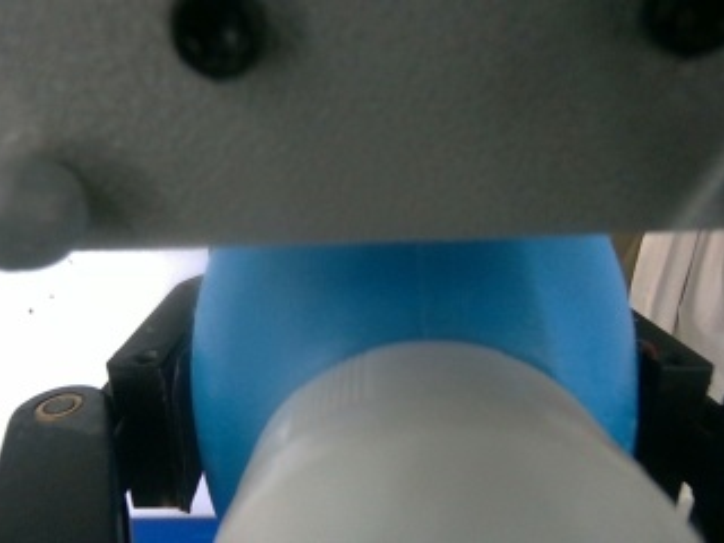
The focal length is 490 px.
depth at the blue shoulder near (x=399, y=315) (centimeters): 6.1
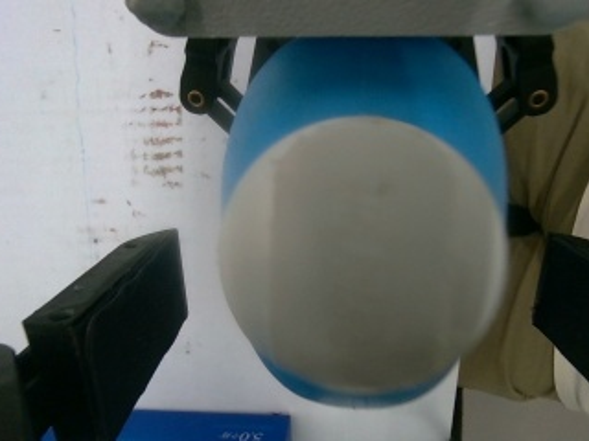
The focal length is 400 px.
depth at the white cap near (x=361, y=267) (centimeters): 3.8
